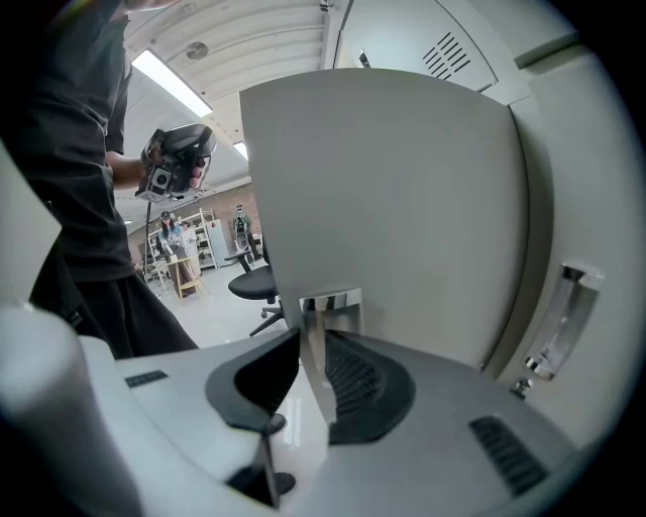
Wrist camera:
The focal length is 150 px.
1. Do you have the door panel in sight? (Y/N)
Y
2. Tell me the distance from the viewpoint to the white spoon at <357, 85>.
No white spoon in view
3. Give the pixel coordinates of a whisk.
Not visible
